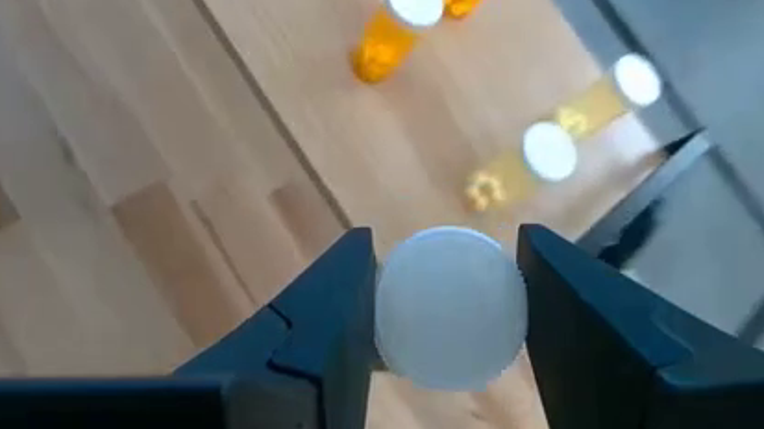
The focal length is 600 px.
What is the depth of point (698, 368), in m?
0.059
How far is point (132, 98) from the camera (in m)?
0.406
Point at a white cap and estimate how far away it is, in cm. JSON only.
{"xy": [450, 296], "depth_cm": 9.5}
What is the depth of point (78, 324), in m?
0.349
